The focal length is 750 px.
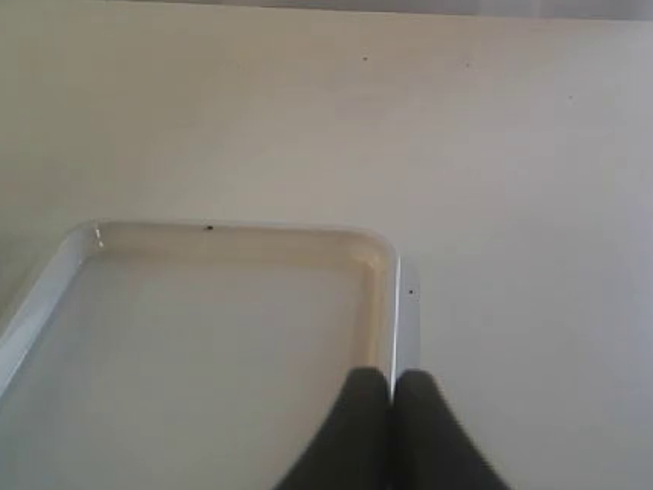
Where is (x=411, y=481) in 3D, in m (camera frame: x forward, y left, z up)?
(0.085, -0.010, -0.027)

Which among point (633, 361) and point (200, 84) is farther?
point (200, 84)

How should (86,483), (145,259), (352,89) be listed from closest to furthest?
(86,483) < (145,259) < (352,89)

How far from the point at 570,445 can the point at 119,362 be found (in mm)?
206

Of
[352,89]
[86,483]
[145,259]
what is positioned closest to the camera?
[86,483]

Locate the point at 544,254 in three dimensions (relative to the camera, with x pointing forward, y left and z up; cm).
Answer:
(41.3, -12.2, -0.6)

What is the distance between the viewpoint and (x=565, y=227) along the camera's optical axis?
434 millimetres

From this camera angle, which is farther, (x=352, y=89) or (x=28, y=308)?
(x=352, y=89)

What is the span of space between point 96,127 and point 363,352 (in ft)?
0.98

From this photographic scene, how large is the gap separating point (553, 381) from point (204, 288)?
18.3 cm

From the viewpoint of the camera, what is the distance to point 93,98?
1.941 feet

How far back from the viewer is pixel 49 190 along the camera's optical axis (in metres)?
0.48

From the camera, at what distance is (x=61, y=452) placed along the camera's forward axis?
1.042 ft

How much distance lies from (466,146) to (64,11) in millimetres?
452

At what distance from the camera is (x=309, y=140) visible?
1.734 feet

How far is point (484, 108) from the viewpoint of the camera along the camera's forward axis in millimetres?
564

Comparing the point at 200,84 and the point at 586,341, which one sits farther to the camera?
the point at 200,84

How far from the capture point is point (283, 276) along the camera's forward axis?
406 millimetres

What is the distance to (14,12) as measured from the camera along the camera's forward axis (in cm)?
75.2

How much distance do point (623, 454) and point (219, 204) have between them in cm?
27.1

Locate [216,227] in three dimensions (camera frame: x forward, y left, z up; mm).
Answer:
(417, 60, 10)

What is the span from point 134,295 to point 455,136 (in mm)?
255

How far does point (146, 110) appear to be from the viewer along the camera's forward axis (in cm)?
57.2
